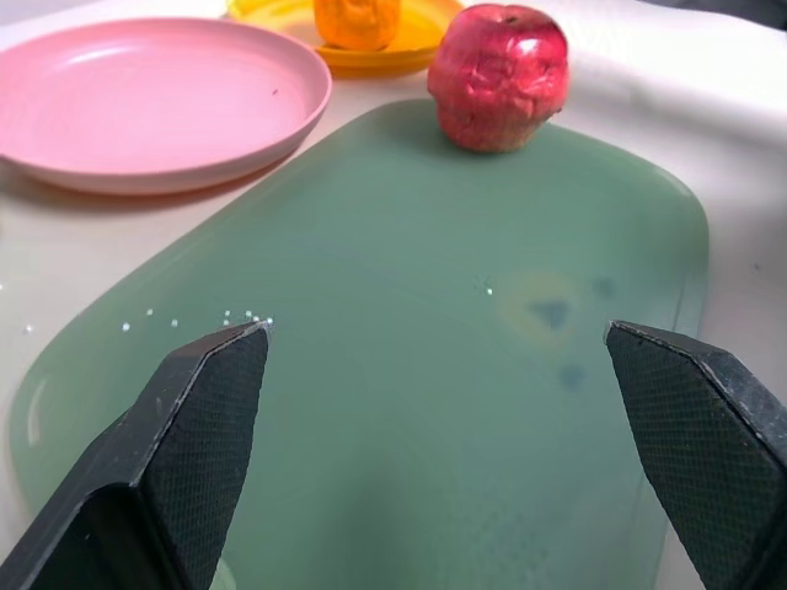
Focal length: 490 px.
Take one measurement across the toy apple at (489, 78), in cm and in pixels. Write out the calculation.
Actual size ≈ 7.8 cm
Opposite edges: (427, 78), (569, 78)
Size in the image = 569 − 427 = 142 px
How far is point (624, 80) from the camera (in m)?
0.39
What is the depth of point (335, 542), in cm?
13.4
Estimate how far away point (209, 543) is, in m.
0.07
